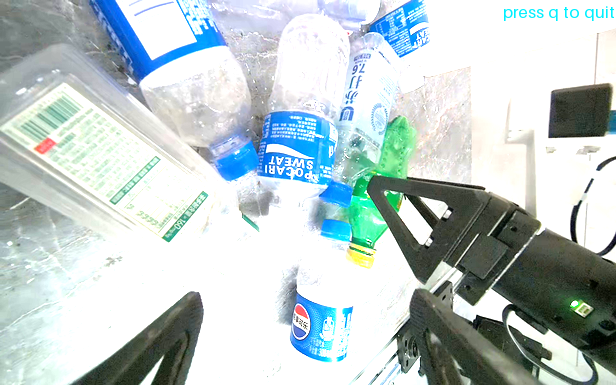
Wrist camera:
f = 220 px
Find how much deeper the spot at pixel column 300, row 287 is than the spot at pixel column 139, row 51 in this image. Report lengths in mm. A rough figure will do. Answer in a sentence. The depth offset of the spot at pixel column 300, row 287 relative to the spot at pixel column 139, row 51 is 103 millimeters.
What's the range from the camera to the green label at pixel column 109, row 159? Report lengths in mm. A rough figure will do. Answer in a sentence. The distance between the lens and the green label at pixel column 109, row 159 is 95 millimeters.
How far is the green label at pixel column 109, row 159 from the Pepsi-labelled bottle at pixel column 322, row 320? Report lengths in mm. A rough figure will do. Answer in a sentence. The actual distance between the green label at pixel column 109, row 159 and the Pepsi-labelled bottle at pixel column 322, row 320 is close to 185 millimeters.
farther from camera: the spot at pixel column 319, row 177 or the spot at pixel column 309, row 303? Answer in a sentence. Looking at the spot at pixel column 319, row 177 and the spot at pixel column 309, row 303, the one further back is the spot at pixel column 309, row 303.
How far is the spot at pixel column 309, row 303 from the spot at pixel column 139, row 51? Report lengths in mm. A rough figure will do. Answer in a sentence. The 3D distance between the spot at pixel column 309, row 303 and the spot at pixel column 139, row 51 comes to 205 millimeters.
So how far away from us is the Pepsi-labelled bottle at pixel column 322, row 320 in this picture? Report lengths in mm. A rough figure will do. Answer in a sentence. The Pepsi-labelled bottle at pixel column 322, row 320 appears at a camera distance of 189 millimeters.
